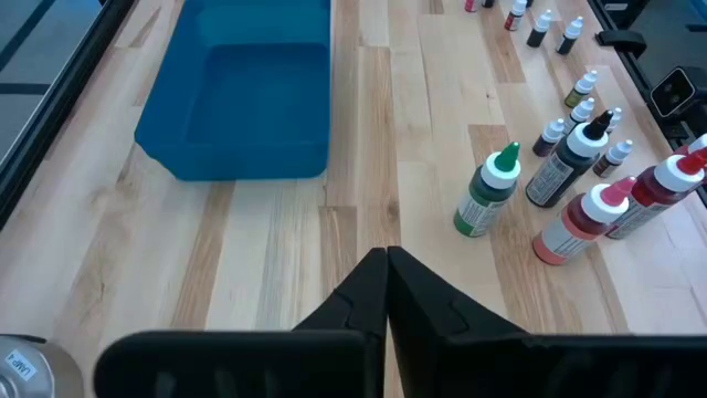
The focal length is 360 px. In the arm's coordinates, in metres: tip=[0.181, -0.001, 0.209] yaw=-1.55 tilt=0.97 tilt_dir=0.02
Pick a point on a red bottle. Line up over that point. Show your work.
Red bottle: pixel (661, 190)
Where the gripper would land: (369, 382)
Offset right in the image ≈ 0.236 m
Offset up in the image ≈ 0.126 m
Image right, in the arm's axes = (cos(yaw), sin(yaw)) = (cos(-1.55), sin(-1.55)) = (0.021, -1.000)
Image up, in the arm's axes = (-sin(yaw), cos(yaw)) = (1.000, 0.021)
Move = offset right × image right + offset up × image up = 0.236 × (0.021, -1.000) + 0.126 × (1.000, 0.021) = (0.131, -0.233) m
Goal = tip + move = (0.181, -0.001) + (0.131, -0.233) = (0.312, -0.234) m
Distance to move = √(0.131² + (-0.233)²) = 0.267 m
Lined up already (within 0.02 m)? 0.267 ≥ 0.02, so no
